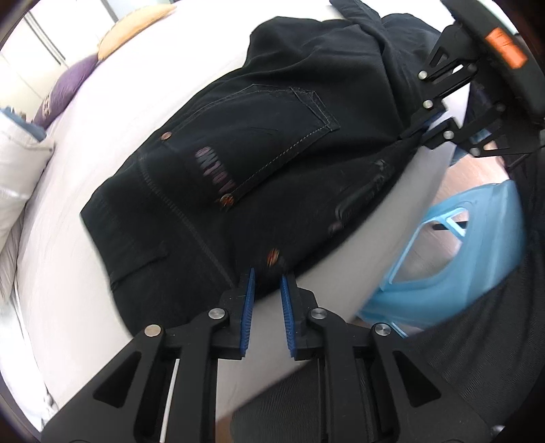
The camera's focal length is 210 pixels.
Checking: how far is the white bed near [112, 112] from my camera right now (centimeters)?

About 27.5 centimeters.

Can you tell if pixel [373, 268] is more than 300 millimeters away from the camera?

No.

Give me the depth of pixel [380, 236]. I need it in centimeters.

About 14.2 centimeters.

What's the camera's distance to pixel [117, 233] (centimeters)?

About 12.9 centimeters.

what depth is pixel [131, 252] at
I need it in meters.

About 0.127 meters.

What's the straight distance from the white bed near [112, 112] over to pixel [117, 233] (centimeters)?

About 30.7 centimeters.

